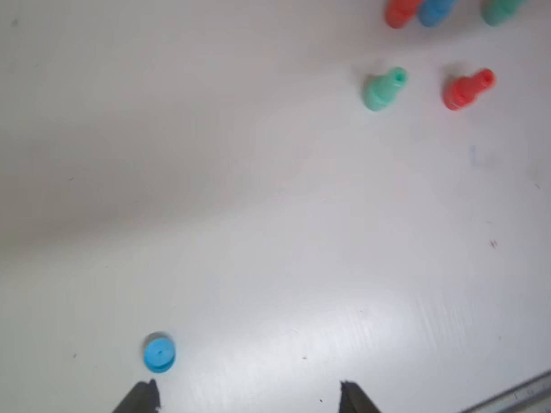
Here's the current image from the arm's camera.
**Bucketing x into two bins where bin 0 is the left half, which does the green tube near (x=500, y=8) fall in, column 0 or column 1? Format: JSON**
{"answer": "column 1"}

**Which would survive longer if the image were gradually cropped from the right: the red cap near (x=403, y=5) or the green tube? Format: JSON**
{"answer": "the red cap"}

